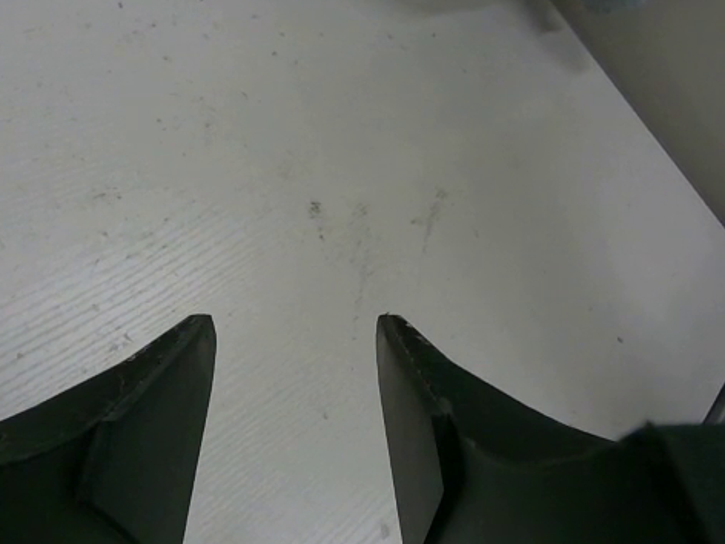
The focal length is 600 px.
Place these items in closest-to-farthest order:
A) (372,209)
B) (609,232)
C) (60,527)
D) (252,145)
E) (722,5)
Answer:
(60,527) → (252,145) → (372,209) → (609,232) → (722,5)

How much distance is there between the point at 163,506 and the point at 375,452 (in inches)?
8.31

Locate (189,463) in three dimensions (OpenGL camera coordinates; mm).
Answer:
(-36, -40, -123)

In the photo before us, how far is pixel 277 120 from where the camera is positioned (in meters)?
0.352

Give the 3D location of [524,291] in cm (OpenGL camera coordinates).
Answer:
(10.6, -1.2, -40.4)

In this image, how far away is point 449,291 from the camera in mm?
371

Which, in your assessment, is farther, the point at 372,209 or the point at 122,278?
the point at 372,209

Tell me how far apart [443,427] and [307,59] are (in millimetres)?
347

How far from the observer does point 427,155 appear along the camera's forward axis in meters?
0.407

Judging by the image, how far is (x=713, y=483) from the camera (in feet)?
0.110

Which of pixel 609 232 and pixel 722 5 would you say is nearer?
pixel 609 232

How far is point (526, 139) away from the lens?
47.1 cm

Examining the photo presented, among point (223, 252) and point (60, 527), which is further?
point (223, 252)

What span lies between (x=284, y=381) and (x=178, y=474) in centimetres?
18.0

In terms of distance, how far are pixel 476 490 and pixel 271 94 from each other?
0.329 m

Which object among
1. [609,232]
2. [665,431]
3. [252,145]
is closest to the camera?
[665,431]

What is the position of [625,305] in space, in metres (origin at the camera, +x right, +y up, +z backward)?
(0.192, -0.024, -0.455)

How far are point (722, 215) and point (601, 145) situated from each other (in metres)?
0.182

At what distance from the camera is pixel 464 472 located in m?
0.066

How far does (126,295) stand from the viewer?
0.267m

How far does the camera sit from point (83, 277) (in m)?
0.260

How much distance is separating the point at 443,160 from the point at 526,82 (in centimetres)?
14.5

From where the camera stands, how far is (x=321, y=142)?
1.192 ft
